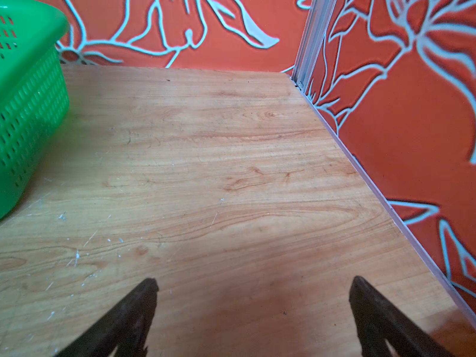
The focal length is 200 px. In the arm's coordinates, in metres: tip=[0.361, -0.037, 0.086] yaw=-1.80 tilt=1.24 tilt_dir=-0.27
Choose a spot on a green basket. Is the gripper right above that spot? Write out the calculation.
Green basket: at (20, 91)
Spot straight below the gripper: (240, 322)
Error right in the picture ≈ -0.209 m
Error up in the picture ≈ 0.138 m
Picture right, in the arm's axes = (cos(yaw), sin(yaw)) = (cos(-1.80), sin(-1.80)) = (-0.227, -0.974)
Picture up, in the arm's axes = (-sin(yaw), cos(yaw)) = (0.974, -0.227)
Move = error right · picture right + error up · picture up = -0.209 · (-0.227, -0.974) + 0.138 · (0.974, -0.227) = (0.182, 0.172) m
Goal = tip + move = (0.361, -0.037) + (0.182, 0.172) = (0.543, 0.135) m
Distance to move = √(0.182² + 0.172²) = 0.250 m
Lined up (within 0.02 m)? 0.250 ≥ 0.02, so no
